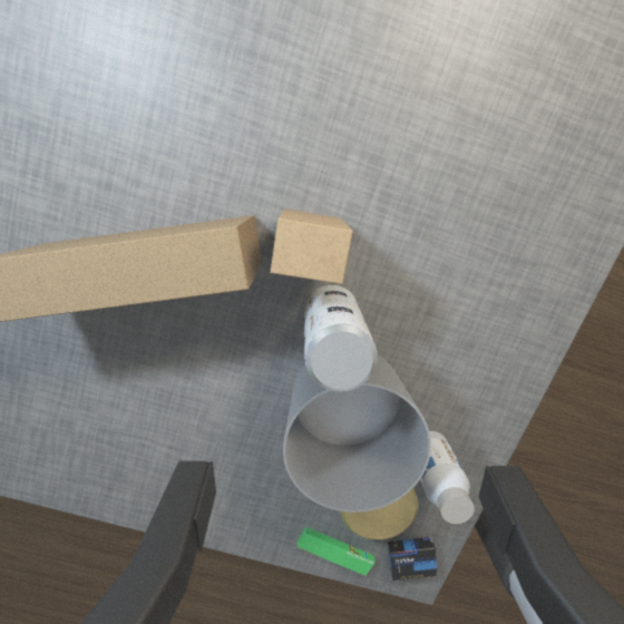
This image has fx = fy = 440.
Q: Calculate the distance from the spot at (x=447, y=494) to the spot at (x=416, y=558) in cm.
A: 17
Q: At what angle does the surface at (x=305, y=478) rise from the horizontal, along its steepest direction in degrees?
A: 87
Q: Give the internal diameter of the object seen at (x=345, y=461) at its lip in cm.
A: 12
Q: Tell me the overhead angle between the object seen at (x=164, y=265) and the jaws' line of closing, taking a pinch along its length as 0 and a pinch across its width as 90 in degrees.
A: 8
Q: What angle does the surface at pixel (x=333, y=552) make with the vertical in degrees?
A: 88
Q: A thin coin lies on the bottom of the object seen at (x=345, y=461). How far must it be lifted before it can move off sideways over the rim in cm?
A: 9
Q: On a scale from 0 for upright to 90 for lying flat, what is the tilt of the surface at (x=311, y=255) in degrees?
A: 90
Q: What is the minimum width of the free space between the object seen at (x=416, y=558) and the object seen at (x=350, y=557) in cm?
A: 2
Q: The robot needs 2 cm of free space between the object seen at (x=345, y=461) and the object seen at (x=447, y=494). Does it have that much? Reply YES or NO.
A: YES.
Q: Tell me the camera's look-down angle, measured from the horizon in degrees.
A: 74
